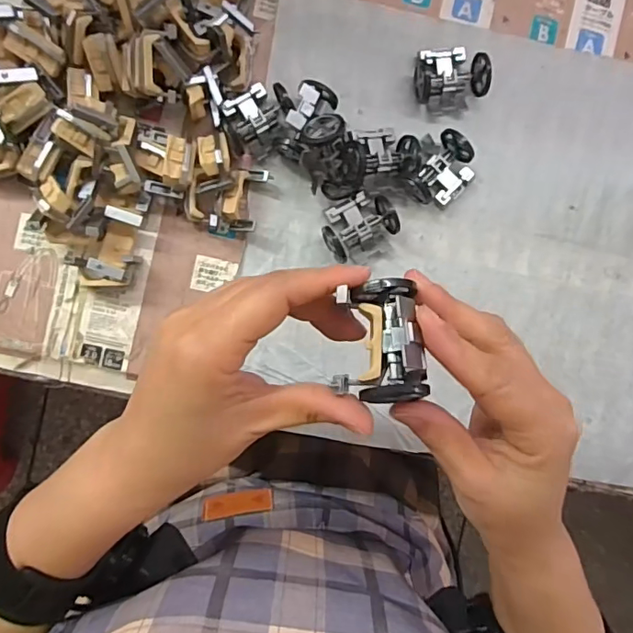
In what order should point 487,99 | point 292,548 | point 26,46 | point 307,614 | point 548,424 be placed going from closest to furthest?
point 548,424, point 307,614, point 292,548, point 26,46, point 487,99

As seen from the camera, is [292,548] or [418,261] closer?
[292,548]

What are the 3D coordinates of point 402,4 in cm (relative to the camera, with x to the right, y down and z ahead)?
(6.1, -22.0, 36.7)

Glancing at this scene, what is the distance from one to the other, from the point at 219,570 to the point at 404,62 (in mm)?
343

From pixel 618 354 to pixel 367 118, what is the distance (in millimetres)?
251

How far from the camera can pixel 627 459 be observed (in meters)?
0.374

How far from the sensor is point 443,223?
36.9 centimetres

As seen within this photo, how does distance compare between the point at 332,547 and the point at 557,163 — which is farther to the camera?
the point at 557,163

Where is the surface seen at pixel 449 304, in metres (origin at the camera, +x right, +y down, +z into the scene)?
(0.056, -0.005, 0.216)

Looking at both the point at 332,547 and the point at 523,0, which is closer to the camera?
the point at 332,547

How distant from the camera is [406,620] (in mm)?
242

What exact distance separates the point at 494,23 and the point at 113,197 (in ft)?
0.967

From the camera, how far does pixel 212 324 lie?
195 mm

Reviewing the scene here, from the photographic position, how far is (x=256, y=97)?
348 mm

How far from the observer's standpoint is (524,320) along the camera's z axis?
371mm

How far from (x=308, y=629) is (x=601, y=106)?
0.395m

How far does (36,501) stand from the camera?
0.823 ft

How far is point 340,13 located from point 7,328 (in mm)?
309

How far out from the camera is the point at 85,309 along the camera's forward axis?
346mm

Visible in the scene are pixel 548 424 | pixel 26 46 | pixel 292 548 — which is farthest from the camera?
pixel 26 46

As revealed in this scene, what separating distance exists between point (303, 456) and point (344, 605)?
0.735 feet

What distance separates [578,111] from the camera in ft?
1.233

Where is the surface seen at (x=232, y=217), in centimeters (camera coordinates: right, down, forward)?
(-5.4, -6.4, 33.7)
